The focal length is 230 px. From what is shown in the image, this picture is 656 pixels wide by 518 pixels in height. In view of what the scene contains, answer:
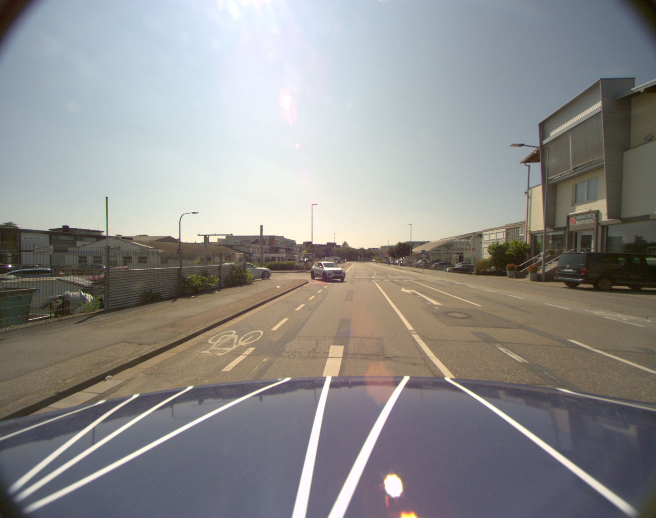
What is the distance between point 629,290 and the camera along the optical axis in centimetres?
1115

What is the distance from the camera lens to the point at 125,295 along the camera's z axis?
647cm

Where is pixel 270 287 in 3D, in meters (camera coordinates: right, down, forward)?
(-3.29, 1.46, 12.83)

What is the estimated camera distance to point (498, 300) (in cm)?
1069

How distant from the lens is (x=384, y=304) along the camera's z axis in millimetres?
9039

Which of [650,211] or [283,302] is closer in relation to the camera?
[283,302]

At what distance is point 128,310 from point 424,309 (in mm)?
9182

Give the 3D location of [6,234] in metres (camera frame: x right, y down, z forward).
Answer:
(-59.61, -4.92, 42.49)

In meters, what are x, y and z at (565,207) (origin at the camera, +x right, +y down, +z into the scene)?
(18.79, -4.30, 18.30)

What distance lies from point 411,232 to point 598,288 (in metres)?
38.8

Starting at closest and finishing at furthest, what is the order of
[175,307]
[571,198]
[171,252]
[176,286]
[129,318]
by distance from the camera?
[129,318] → [175,307] → [176,286] → [571,198] → [171,252]

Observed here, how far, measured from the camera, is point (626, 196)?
14164 millimetres

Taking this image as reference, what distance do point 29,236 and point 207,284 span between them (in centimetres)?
6077

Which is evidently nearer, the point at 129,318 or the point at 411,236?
the point at 129,318

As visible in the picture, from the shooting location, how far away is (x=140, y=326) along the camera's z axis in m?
5.49

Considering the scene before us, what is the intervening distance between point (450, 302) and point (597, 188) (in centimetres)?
1601

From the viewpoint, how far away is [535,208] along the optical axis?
844 inches

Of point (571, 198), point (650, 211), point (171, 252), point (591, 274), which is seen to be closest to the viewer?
point (591, 274)

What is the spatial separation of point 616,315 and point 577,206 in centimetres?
1471

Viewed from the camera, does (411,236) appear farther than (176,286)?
Yes

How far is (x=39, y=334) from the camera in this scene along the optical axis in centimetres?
458

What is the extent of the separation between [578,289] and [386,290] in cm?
1065

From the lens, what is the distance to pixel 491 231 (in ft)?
169
